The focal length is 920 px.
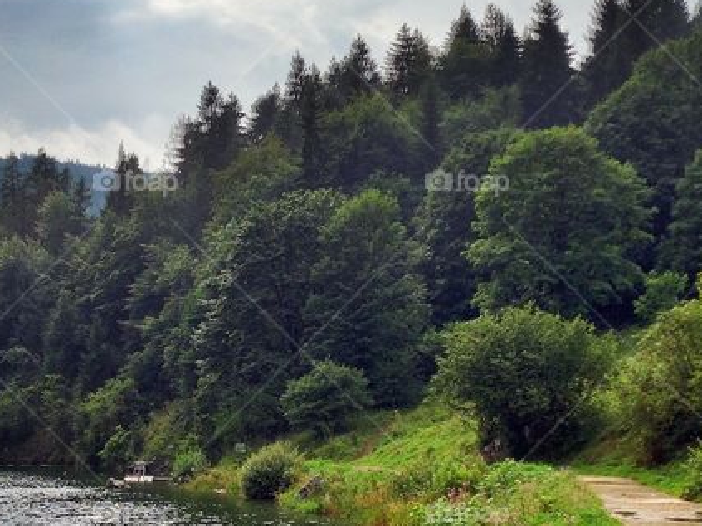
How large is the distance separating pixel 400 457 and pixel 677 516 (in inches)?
1294

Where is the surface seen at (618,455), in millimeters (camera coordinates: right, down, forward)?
(13443, 9691, 44886)

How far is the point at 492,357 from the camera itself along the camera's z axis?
49232 millimetres

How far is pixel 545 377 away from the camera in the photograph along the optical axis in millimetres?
48847

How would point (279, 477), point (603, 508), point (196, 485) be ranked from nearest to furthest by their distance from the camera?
1. point (603, 508)
2. point (279, 477)
3. point (196, 485)

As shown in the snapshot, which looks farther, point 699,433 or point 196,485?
point 196,485

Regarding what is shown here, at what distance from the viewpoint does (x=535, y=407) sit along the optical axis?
48645 mm

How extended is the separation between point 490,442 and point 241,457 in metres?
28.9

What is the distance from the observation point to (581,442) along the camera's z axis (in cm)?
4907

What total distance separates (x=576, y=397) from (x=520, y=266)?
2937 cm

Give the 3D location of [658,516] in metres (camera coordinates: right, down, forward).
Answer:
(8.87, 7.34, 25.65)

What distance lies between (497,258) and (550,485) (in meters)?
50.9

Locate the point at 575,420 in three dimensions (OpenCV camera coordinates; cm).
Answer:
(1227, 864, 4907)

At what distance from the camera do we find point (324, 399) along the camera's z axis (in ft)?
246

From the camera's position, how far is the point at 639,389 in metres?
40.8

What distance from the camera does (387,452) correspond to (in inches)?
2427

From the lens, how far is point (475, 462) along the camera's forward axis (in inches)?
1815

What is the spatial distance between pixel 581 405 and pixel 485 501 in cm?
2304

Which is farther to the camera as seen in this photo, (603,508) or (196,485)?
(196,485)

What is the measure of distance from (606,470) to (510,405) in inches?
296

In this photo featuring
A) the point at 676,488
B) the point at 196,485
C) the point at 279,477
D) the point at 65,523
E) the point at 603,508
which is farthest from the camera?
the point at 196,485

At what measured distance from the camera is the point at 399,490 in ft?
142

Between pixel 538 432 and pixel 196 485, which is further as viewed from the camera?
pixel 196 485
